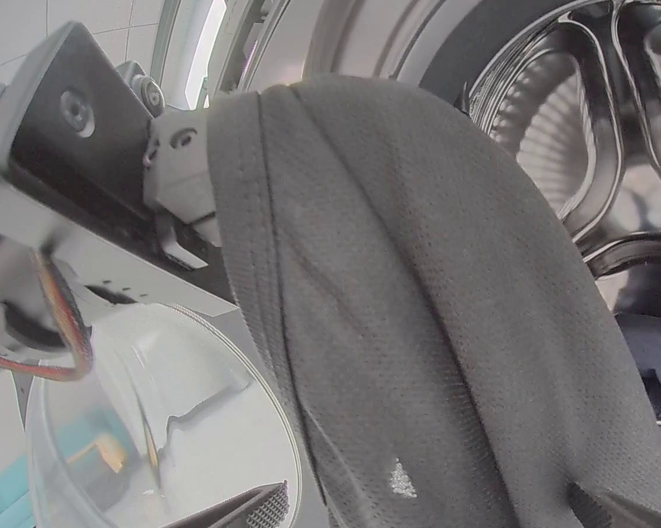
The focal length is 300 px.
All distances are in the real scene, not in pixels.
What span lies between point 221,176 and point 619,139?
404mm

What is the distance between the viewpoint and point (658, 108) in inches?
7.77

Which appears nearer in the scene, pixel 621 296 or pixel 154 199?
pixel 154 199

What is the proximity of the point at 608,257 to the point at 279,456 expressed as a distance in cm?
43.8

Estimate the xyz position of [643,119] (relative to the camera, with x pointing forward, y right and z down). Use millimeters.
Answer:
(215, 319, -188)

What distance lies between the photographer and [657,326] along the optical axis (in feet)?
0.577

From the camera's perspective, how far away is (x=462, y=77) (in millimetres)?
160

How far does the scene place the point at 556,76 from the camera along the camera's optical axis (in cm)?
29.9

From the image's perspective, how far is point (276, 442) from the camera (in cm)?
22.6

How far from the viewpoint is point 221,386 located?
233 millimetres

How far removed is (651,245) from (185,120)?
43.4cm

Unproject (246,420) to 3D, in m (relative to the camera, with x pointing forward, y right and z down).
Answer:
(0.229, -0.074, 0.121)

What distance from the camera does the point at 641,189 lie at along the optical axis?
23.4cm

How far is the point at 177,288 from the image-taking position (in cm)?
9.5

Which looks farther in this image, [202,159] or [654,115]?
[654,115]

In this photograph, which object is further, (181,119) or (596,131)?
(596,131)
